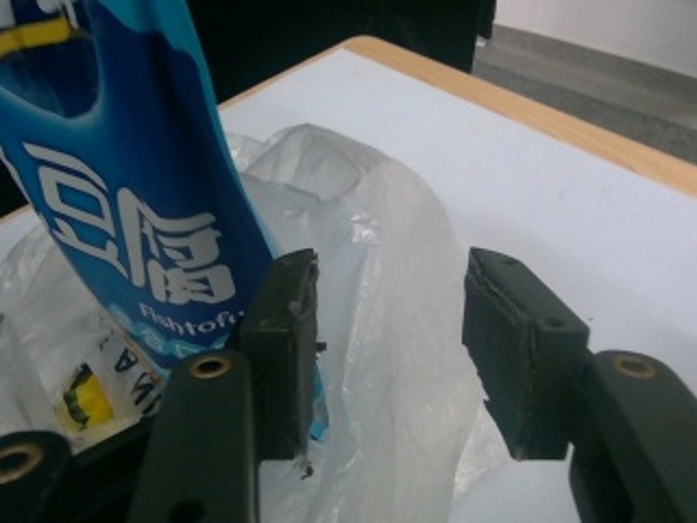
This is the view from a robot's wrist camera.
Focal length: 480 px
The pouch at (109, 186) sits 0.129 metres from the camera.
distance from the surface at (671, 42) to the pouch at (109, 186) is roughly 1.700 metres
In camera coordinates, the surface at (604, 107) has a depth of 1.417 metres.
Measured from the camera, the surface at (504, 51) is 1.684 metres away.
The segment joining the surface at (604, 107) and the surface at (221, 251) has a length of 1.591 metres.
